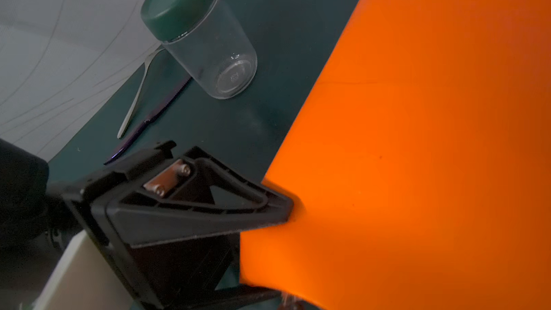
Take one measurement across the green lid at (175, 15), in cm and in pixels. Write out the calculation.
Physical size ≈ 6.6 cm
Edge pixels: (141, 15), (205, 15)
Apparent size = 205 - 141 = 64 px
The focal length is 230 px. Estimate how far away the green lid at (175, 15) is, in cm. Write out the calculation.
Distance = focal length * physical size / apparent size = 230 * 6.6 / 64 = 23.7 cm
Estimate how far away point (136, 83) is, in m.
0.465
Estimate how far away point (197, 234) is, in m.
0.116
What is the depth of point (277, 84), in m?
0.292
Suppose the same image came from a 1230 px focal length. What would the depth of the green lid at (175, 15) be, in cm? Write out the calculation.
Distance = focal length * physical size / apparent size = 1230 * 6.6 / 64 = 126.8 cm
